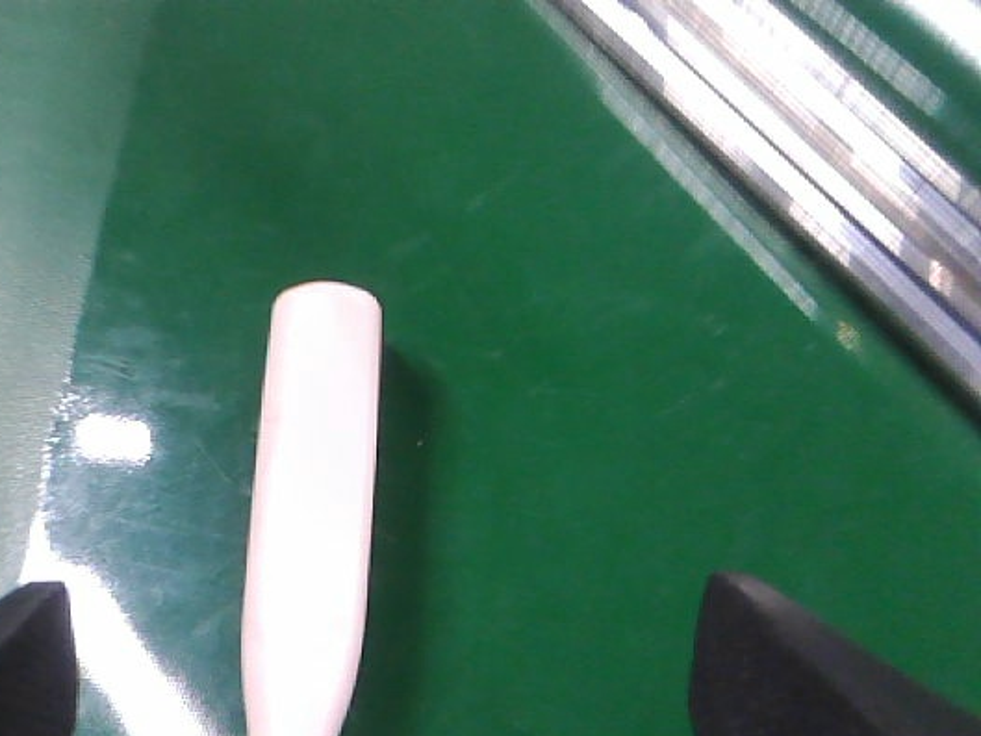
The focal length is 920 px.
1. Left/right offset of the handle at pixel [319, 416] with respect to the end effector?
Around 1.9 centimeters to the left.
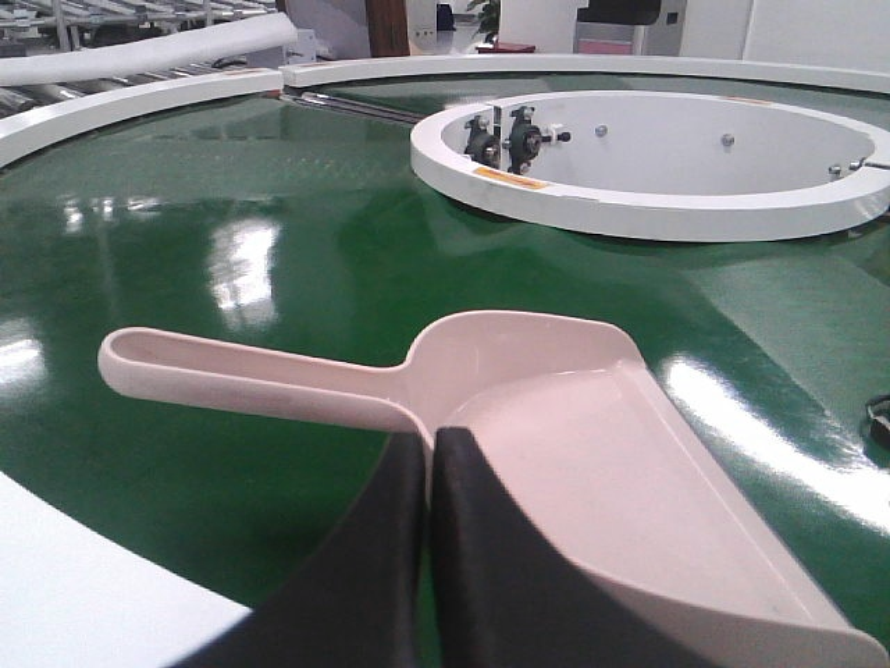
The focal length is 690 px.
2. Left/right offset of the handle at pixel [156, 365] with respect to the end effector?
Around 9.4 centimeters to the left.
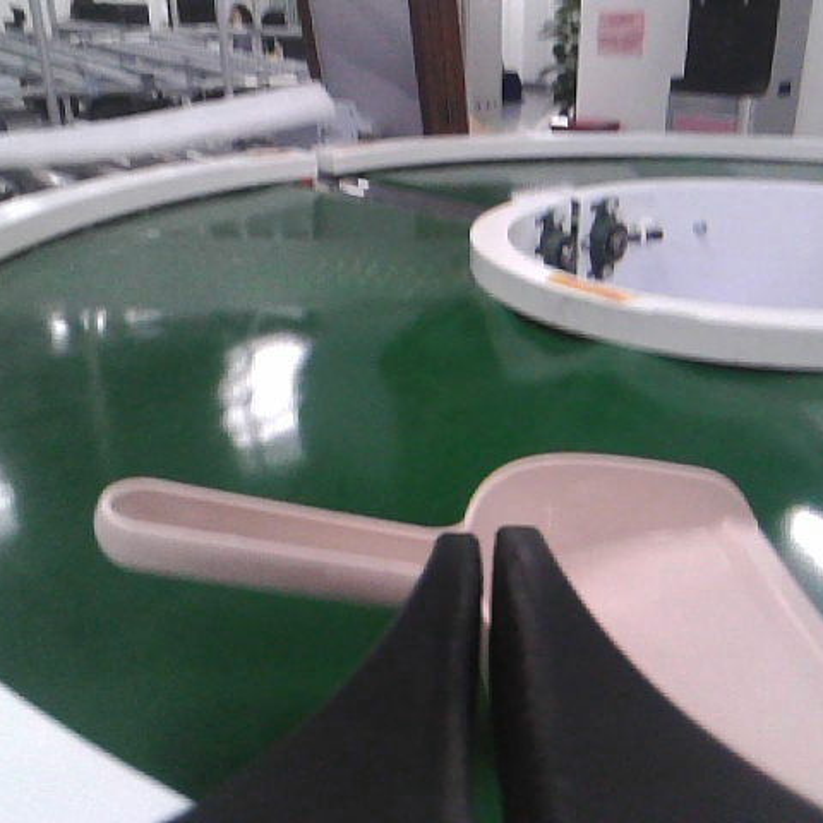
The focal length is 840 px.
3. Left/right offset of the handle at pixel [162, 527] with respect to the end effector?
Around 10.1 centimeters to the left.
